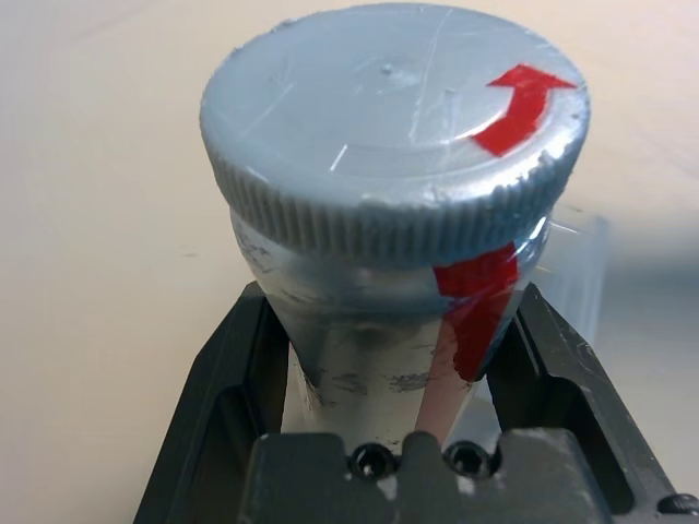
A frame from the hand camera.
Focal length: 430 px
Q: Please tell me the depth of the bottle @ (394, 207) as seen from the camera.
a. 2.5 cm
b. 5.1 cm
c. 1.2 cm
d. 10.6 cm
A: b. 5.1 cm
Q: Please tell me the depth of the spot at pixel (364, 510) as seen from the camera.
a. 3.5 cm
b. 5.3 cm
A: b. 5.3 cm
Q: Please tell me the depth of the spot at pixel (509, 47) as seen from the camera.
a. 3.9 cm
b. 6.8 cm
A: b. 6.8 cm
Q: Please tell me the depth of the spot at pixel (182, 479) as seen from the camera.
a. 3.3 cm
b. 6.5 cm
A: b. 6.5 cm
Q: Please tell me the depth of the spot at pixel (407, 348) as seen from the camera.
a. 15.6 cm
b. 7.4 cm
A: b. 7.4 cm
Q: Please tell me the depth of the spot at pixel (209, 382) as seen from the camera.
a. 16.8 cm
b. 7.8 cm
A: b. 7.8 cm
